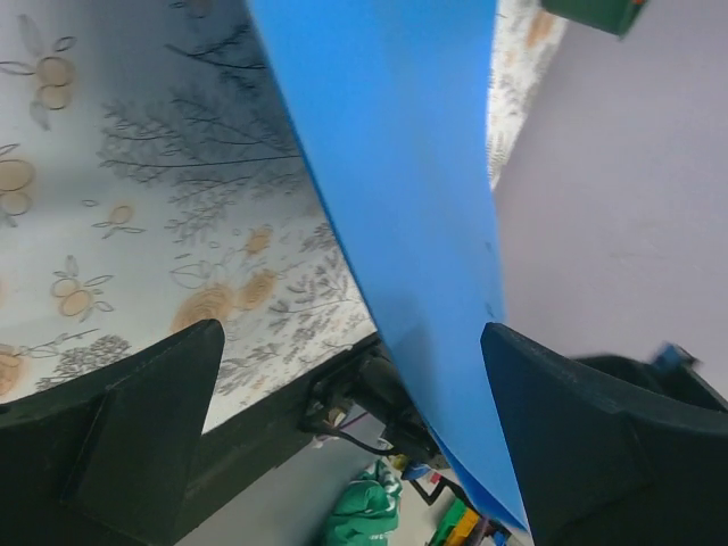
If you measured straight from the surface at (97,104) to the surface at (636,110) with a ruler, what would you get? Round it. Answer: 62 cm
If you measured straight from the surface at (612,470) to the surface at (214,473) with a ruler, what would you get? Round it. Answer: 35 cm
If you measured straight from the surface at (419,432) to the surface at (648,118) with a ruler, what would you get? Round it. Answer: 48 cm
